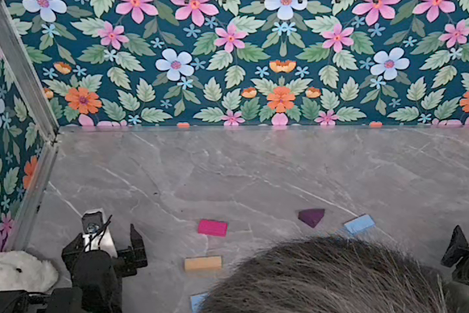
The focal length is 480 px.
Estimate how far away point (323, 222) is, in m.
1.050
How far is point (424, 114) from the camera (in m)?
1.242
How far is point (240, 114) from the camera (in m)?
1.237
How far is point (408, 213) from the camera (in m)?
1.076
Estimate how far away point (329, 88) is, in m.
1.178
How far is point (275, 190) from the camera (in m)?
1.111
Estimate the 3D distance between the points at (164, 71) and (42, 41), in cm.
27.1
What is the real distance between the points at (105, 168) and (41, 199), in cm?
15.9
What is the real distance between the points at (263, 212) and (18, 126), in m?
0.611
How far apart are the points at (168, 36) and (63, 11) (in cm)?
22.0
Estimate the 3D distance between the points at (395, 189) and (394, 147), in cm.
13.8
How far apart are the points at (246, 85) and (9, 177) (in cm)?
58.9
